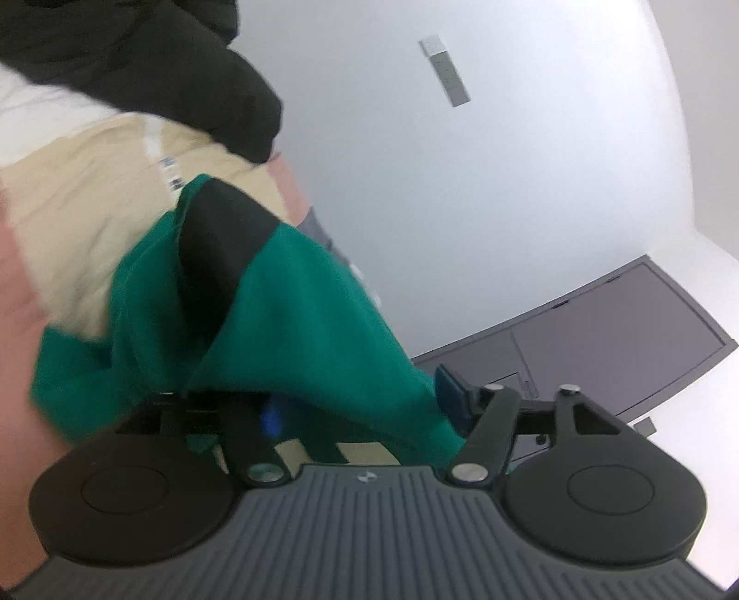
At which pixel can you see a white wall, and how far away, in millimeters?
[462, 185], 1503 millimeters

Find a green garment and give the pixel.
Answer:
(305,319)

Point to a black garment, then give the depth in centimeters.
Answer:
[139, 69], 24.9 centimeters

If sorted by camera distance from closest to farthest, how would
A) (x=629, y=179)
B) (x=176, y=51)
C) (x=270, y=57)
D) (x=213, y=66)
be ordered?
1. (x=176, y=51)
2. (x=213, y=66)
3. (x=270, y=57)
4. (x=629, y=179)

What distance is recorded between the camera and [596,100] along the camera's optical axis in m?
1.22

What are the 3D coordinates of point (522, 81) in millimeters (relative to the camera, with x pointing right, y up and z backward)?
(674, 972, -1212)

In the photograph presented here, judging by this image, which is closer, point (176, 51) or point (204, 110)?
point (176, 51)

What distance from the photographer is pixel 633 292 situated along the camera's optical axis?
5.615ft

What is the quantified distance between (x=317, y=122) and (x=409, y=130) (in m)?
0.39

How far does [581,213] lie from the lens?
1.60 metres

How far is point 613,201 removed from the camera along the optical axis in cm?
154.9

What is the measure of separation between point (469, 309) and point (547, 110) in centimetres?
117.2

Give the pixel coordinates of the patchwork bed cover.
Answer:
[79, 203]

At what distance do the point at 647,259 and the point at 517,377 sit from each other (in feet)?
4.08

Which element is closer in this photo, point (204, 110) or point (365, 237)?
point (204, 110)

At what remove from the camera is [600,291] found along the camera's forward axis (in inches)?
73.84

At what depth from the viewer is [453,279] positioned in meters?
1.80

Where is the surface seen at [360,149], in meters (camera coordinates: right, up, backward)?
(-0.050, 0.643, -1.394)

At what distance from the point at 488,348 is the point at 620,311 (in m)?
0.89

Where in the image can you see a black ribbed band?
[222,245]

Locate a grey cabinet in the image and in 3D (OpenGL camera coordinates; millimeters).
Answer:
[624, 333], at (1455, -203, -1593)

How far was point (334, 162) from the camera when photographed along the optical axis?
1.42 metres

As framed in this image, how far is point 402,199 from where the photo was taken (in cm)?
153.1
